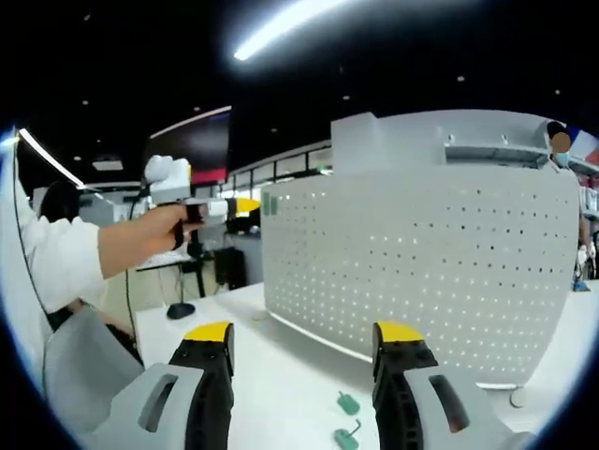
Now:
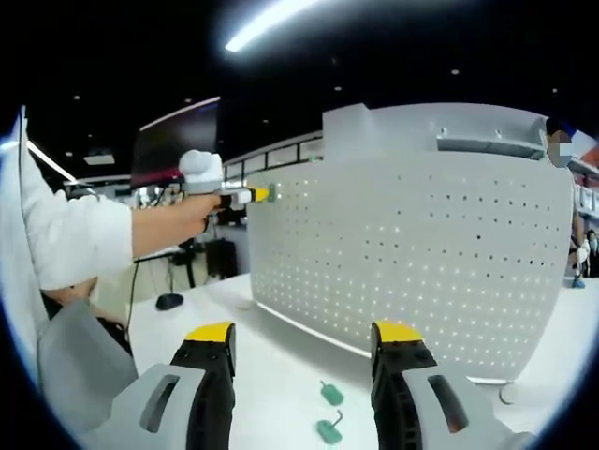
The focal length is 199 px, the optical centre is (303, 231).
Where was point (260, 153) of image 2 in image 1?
[269, 162]
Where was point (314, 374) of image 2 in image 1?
[331, 385]
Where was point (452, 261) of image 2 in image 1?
[466, 271]
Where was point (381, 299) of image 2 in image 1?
[397, 310]
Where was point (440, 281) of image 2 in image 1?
[455, 291]
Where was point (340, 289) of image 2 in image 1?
[356, 300]
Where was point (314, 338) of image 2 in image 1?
[328, 349]
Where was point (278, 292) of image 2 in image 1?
[293, 302]
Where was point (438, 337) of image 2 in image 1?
[452, 345]
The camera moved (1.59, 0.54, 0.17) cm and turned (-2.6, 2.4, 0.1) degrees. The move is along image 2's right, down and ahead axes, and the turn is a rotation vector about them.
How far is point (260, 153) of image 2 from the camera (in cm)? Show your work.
Match in image 1: (269, 162)
Lens distortion: too large to triangulate
Depth ≈ 461.4 cm
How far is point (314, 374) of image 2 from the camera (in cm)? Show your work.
Match in image 1: (331, 385)
Lens distortion: too large to triangulate
Depth ≈ 28.5 cm
